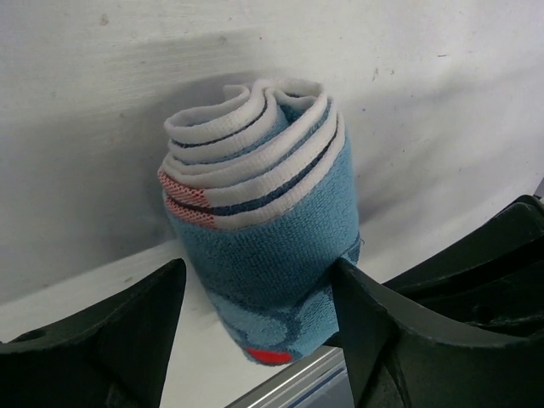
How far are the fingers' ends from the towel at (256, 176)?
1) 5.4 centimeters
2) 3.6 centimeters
1) 5.4 centimeters
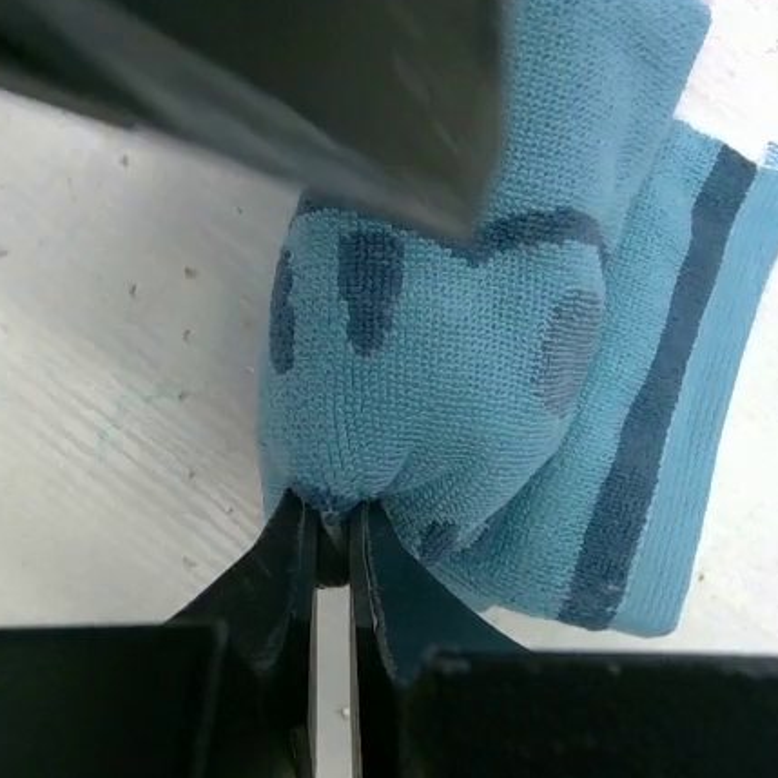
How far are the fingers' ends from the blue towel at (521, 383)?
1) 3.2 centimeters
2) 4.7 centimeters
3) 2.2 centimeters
2) 4.7 centimeters
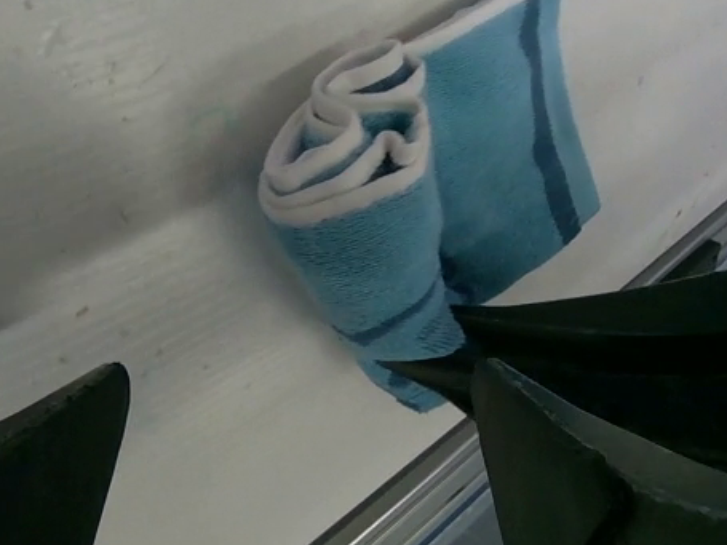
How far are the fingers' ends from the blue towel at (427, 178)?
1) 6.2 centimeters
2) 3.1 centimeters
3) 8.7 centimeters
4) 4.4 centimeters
1) 6.2 centimeters
